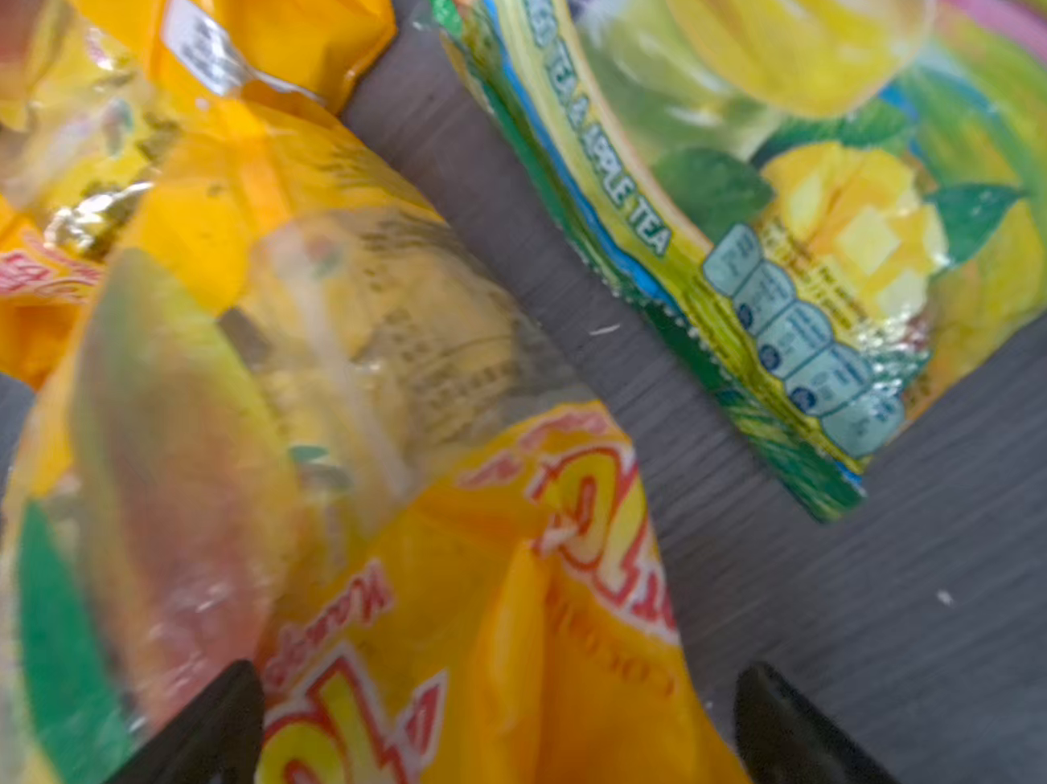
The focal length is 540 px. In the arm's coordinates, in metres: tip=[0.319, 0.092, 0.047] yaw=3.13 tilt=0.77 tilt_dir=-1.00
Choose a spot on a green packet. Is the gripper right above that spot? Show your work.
Green packet: at (854, 116)
Spot straight below the gripper: (496, 686)
Offset right in the image ≈ 0.061 m
Offset up in the image ≈ 0.087 m
Image right, in the arm's axes = (cos(yaw), sin(yaw)) = (cos(3.13), sin(3.13)) = (-1.000, 0.012)
Image up, in the arm's axes = (-sin(yaw), cos(yaw)) = (-0.012, -1.000)
Move = offset right × image right + offset up × image up = 0.061 × (-1.000, 0.012) + 0.087 × (-0.012, -1.000) = (-0.062, -0.086) m
Target = tip + move = (0.319, 0.092) + (-0.062, -0.086) = (0.257, 0.006) m
Distance to move = √((-0.062)² + (-0.086)²) = 0.106 m
Lined up (within 0.02 m)? 0.106 ≥ 0.02, so no
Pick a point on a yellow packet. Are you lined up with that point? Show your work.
Yellow packet: at (61, 22)
Spot straight below the gripper: (496, 686)
Offset right in the image ≈ -0.109 m
Offset up in the image ≈ 0.142 m
Image right, in the arm's axes = (cos(yaw), sin(yaw)) = (cos(3.13), sin(3.13)) = (-1.000, 0.012)
Image up, in the arm's axes = (-sin(yaw), cos(yaw)) = (-0.012, -1.000)
Move = offset right × image right + offset up × image up = -0.109 × (-1.000, 0.012) + 0.142 × (-0.012, -1.000) = (0.107, -0.143) m
Target = tip + move = (0.319, 0.092) + (0.107, -0.143) = (0.426, -0.051) m
Distance to move = √(0.107² + (-0.143)²) = 0.179 m
Lined up (within 0.02 m)? 0.179 ≥ 0.02, so no
